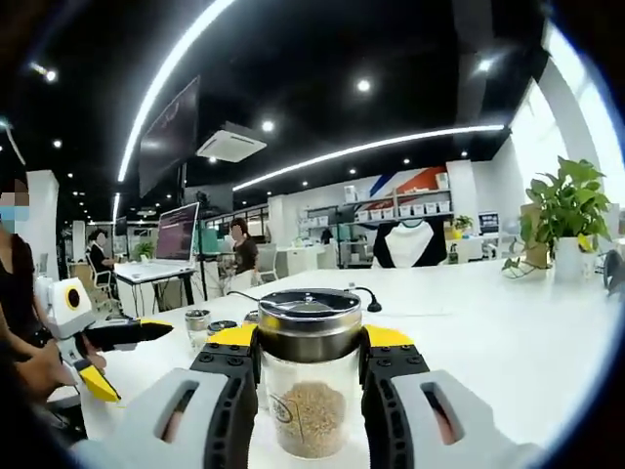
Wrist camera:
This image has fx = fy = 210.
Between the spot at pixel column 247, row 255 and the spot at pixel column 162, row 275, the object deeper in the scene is the spot at pixel column 247, row 255.
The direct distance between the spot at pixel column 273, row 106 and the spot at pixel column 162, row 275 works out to 2.99 m.
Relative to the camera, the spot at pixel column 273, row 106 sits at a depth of 2.68 m.
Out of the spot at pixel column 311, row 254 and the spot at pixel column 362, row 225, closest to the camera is the spot at pixel column 311, row 254.
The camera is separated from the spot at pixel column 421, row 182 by 4.59 m.
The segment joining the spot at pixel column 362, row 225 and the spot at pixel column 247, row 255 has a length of 3.85 m.
